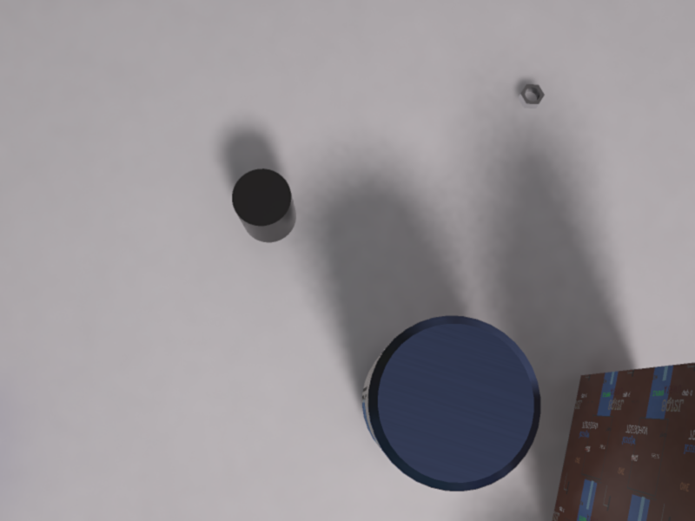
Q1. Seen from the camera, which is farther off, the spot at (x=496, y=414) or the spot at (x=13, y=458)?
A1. spot at (x=13, y=458)

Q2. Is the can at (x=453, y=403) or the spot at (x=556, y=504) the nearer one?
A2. can at (x=453, y=403)

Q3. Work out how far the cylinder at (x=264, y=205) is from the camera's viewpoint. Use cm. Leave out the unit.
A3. 39.6

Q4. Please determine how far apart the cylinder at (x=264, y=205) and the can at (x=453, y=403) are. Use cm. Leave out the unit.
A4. 15.4

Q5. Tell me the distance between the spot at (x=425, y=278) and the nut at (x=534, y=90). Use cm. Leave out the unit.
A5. 13.5

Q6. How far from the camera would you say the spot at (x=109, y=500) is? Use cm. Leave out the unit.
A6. 40.6

